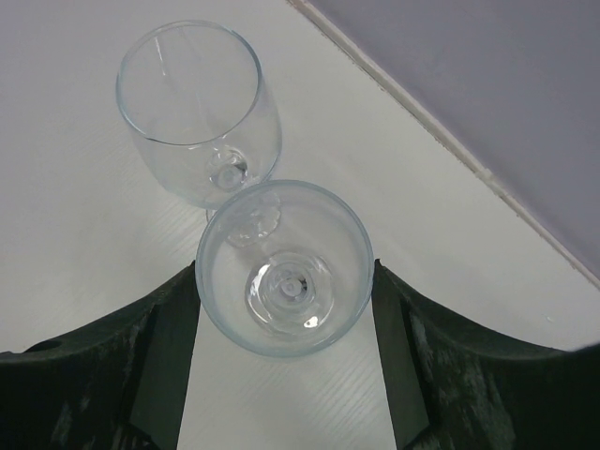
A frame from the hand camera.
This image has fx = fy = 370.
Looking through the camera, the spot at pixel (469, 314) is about 330 millimetres away.
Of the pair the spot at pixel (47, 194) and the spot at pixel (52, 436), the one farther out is the spot at pixel (47, 194).
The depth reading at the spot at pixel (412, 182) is 359 millimetres.
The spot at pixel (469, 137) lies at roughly 362 millimetres from the camera.
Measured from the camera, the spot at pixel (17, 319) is 317 millimetres away.
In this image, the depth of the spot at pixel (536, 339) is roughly 326 millimetres.
